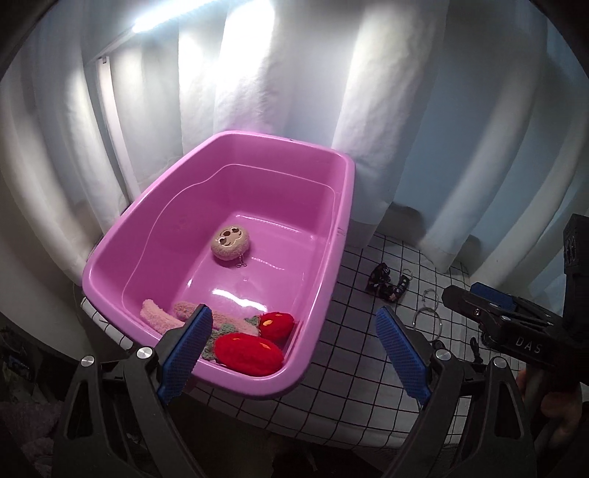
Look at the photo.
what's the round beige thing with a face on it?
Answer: a small plush toy
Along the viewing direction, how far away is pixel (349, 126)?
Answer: 304 mm
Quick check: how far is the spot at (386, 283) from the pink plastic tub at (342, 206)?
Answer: 215 mm
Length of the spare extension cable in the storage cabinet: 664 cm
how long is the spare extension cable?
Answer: 664 cm
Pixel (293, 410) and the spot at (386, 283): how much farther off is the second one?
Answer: 131 mm
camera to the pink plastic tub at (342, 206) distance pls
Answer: 254 mm
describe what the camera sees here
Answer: A pink plastic tub holding a few soft toys sits on a white surface with a black grid, with black keychain-like items beside it, pale curtains behind and black-and-blue gripper fingers in front.
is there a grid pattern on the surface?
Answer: yes, black lines on white
